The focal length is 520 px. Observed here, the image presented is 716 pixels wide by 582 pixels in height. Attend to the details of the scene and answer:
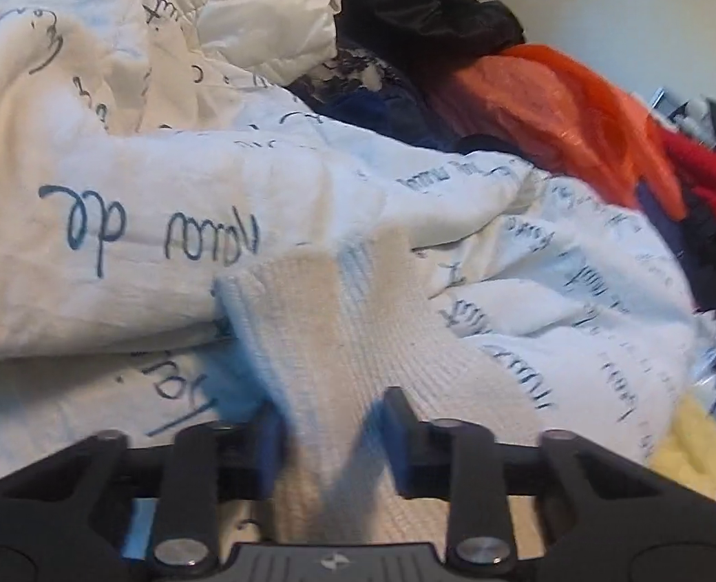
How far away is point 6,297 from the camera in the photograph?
8.6cm

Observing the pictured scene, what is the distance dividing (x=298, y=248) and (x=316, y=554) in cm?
9.6

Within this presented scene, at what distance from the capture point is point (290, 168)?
0.535 ft

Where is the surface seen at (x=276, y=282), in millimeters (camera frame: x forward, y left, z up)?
(132, 21, 2)

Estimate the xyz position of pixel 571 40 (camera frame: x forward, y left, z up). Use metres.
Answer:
(2.048, -1.004, 1.151)

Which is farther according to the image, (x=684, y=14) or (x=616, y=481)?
(x=684, y=14)

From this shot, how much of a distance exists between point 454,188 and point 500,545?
0.221 meters

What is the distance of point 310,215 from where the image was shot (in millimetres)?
160

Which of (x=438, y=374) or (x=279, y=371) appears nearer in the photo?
(x=279, y=371)

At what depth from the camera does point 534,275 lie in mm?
280

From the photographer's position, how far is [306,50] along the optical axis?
0.311 metres

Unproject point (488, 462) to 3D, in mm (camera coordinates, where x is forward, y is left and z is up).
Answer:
(87, -24, -31)

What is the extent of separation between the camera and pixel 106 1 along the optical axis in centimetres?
16.4

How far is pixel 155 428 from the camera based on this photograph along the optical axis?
0.114 meters

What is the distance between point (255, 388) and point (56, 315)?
56mm

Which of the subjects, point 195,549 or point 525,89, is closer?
point 195,549

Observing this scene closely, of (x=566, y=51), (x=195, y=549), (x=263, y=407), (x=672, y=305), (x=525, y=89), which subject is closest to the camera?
(x=195, y=549)

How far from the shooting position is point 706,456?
0.355 m

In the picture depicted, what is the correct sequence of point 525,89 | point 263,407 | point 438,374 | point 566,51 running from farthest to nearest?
point 566,51 > point 525,89 > point 438,374 > point 263,407

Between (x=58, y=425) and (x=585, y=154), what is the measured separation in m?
0.613

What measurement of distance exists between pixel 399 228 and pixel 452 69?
20.69 inches

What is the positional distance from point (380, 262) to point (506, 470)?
0.094 m

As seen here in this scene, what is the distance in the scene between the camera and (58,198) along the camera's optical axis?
0.096 metres
